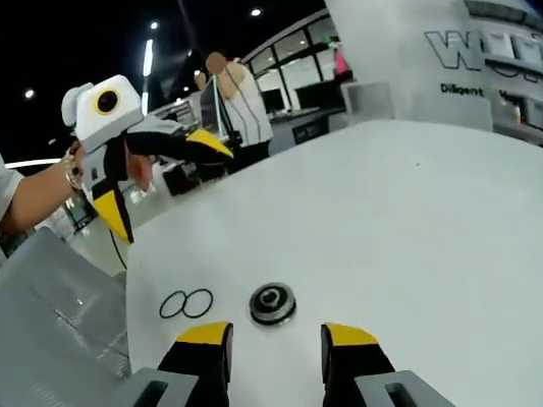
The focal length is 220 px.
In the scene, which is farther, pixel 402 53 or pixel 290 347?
pixel 402 53

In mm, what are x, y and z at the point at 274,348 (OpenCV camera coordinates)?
(2, 122, 152)

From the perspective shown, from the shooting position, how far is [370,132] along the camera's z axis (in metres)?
0.75

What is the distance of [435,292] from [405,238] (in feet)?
0.28

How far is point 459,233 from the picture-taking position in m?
0.19

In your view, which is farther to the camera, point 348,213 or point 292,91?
point 292,91

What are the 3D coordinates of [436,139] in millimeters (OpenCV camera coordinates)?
(514, -212, 511)

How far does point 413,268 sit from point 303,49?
392.8cm

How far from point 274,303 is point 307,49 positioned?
12.812ft

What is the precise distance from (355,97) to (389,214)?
1632 mm

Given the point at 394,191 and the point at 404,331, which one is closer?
the point at 404,331

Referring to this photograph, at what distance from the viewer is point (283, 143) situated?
86.50 inches

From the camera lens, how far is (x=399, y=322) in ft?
0.45

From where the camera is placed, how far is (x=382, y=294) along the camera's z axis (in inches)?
6.59

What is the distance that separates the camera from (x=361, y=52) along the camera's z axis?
5.682ft

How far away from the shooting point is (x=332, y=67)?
281.6 cm

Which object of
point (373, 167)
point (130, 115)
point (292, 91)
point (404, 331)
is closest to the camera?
point (404, 331)

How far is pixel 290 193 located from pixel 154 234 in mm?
325

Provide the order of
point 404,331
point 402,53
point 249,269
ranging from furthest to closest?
point 402,53 > point 249,269 > point 404,331

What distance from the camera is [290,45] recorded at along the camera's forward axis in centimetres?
307.1

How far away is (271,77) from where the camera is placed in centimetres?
385.1

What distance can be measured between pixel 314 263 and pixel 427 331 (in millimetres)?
145

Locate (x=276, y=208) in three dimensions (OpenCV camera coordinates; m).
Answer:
(0.009, 0.008, 0.386)
